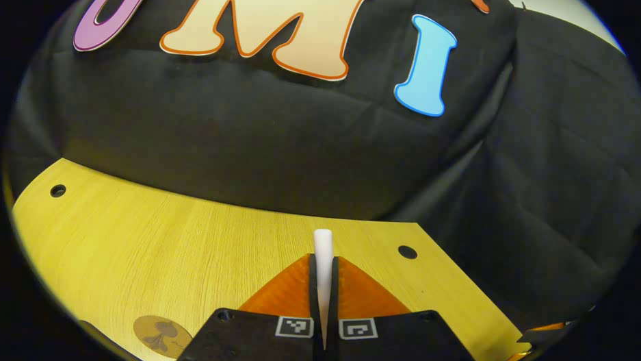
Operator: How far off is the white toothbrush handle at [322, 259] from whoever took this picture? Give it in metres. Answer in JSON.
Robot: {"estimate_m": 0.13}
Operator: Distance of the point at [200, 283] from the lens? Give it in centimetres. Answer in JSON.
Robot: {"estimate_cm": 27}
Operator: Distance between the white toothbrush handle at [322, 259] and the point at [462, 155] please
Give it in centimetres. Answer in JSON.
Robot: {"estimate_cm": 74}
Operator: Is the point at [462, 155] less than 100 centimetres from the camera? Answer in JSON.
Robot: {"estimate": true}
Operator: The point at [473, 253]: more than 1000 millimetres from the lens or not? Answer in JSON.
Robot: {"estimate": false}
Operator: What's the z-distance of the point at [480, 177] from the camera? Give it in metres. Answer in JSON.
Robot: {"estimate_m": 0.71}
